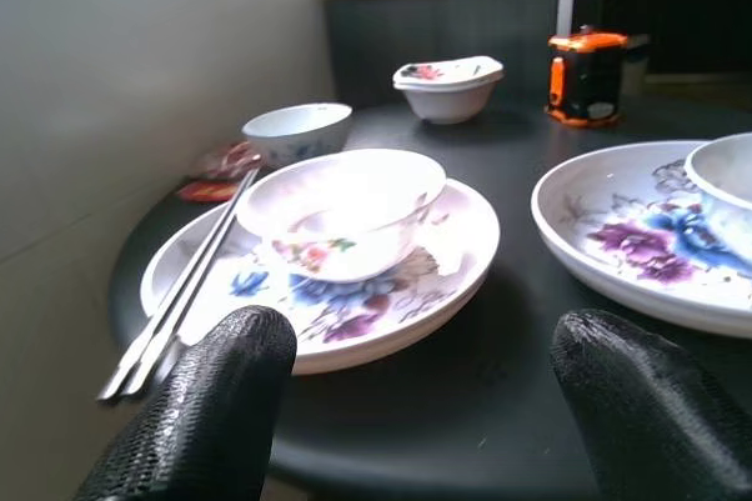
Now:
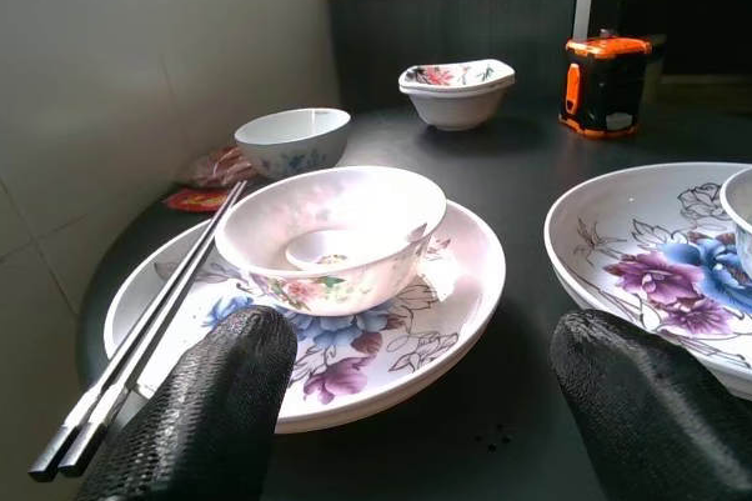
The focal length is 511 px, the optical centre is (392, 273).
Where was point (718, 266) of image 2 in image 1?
[688, 231]
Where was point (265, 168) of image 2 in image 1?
[273, 158]
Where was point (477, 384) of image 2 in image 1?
[476, 333]
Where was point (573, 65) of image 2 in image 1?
[557, 59]
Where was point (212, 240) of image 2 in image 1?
[234, 217]
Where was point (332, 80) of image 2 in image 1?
[329, 80]
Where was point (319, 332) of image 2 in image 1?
[333, 296]
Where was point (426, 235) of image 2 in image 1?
[428, 204]
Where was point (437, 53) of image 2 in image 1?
[429, 52]
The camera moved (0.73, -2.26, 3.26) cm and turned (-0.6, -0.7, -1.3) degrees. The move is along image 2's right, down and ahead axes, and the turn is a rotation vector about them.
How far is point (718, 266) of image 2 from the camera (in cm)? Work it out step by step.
Same point in image 1: (688, 231)
Lens distortion: small
Corrected for the turn = (688, 231) rotated by (0.6, 0.7, 1.3) degrees = (698, 232)
Disparity in y = 232 - 266 = -34 px
Pixels from centre = 232 - 273 = -41 px
Depth = (focal length * move down - pixels from centre * move ahead) / disparity = (511 * (-2.26) - (-41) * 3.26) / (-34) = (-1154.86 - (-133.66)) / (-34) = -1021.2 / (-34) = 30.0 cm
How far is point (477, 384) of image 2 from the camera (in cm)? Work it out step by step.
Same point in image 1: (476, 333)
Lens distortion: small
Corrected for the turn = (476, 333) rotated by (0.6, 0.7, 1.3) degrees = (481, 330)
Disparity in y = 330 - 384 = -54 px
Pixels from centre = 330 - 273 = 57 px
Depth = (focal length * move down - pixels from centre * move ahead) / disparity = (511 * (-2.26) - 57 * 3.26) / (-54) = (-1154.86 - 185.82) / (-54) = -1340.68 / (-54) = 24.8 cm
